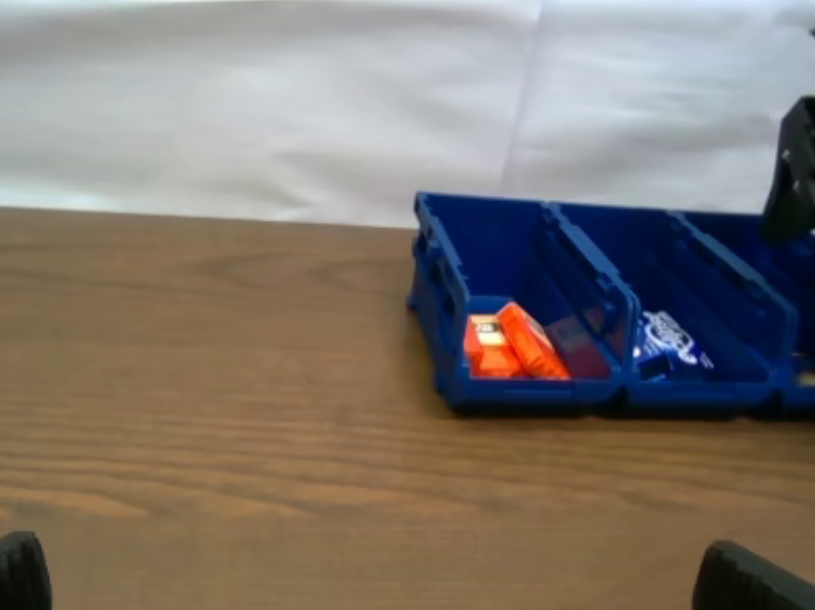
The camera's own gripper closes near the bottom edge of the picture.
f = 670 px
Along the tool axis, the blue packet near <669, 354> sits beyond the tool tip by 0.299 metres.
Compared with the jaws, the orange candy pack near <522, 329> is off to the right.
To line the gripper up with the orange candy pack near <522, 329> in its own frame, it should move 0.085 metres right and 0.118 metres down.
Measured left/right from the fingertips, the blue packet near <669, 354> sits 0.170 metres right.
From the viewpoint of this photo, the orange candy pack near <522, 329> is 0.433 metres away.
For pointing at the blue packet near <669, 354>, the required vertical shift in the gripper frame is down.
